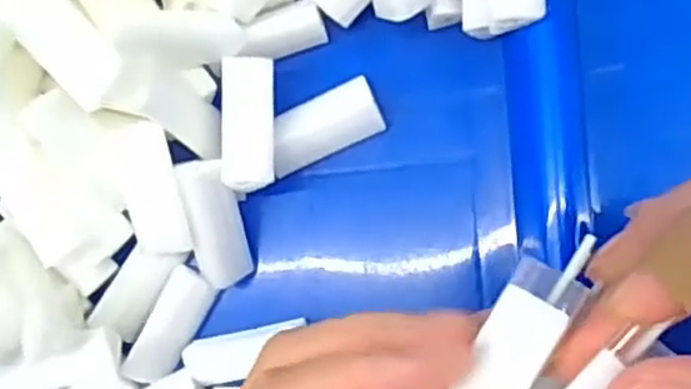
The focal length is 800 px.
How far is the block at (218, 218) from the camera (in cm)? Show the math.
Opposite edges: (197, 160), (230, 288)
True size: about 4.8 cm
Size in pixels = sqrt((230 - 197)^2 + (288 - 160)^2) = 132 px
Distance from the camera = focal length * true size / size in pixels = 800 * 4.8 / 132 = 29.1 cm
